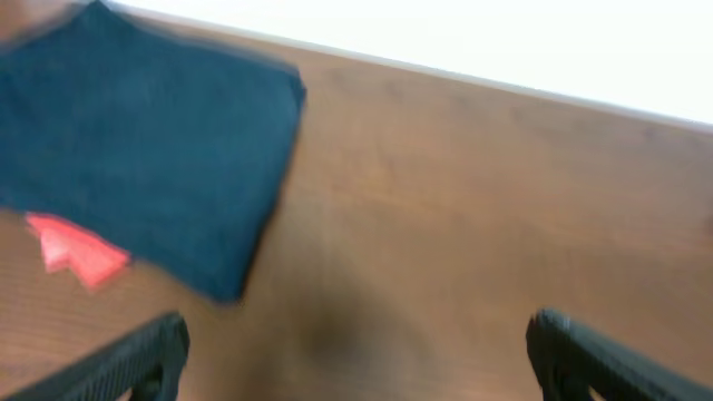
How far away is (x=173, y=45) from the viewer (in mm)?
371

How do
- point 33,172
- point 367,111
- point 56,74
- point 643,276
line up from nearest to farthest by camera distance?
point 33,172 → point 56,74 → point 643,276 → point 367,111

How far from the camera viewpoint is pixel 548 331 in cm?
8.9

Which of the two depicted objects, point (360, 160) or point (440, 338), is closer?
point (440, 338)

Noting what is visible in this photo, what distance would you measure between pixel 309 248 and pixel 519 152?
0.33 meters

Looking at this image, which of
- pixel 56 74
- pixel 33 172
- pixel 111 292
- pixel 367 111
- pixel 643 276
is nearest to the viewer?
pixel 33 172

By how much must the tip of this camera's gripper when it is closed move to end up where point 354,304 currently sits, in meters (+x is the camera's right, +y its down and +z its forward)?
(-0.003, 0.050, 0.199)

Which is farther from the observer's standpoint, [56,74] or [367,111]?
[367,111]

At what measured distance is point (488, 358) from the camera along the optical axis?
0.929 feet

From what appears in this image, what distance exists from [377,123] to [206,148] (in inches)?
9.42

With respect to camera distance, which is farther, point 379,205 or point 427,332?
point 379,205

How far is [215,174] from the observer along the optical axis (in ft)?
0.95

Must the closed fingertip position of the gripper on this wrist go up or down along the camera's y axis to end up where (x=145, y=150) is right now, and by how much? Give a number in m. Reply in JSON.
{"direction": "up", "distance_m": 0.073}

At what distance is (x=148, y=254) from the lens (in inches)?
9.96

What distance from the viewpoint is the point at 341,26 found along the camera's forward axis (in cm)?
58.6

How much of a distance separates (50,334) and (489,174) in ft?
1.43

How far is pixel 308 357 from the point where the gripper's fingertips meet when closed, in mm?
186

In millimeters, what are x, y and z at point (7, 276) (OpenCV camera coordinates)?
(-255, 55, 260)

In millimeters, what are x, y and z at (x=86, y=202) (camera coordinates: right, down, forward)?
(-187, 1, 245)

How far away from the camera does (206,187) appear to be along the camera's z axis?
0.28 metres

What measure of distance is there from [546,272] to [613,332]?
0.238 feet

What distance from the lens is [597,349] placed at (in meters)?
0.07

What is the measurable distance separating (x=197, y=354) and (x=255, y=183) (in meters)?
0.13

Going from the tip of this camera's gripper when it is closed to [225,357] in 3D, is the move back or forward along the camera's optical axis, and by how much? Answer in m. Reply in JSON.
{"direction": "forward", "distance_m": 0.155}

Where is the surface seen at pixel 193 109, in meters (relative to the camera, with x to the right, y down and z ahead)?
(-0.147, -0.081, 0.319)

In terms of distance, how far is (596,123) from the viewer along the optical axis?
59.1 centimetres

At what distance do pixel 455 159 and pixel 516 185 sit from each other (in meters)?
0.08
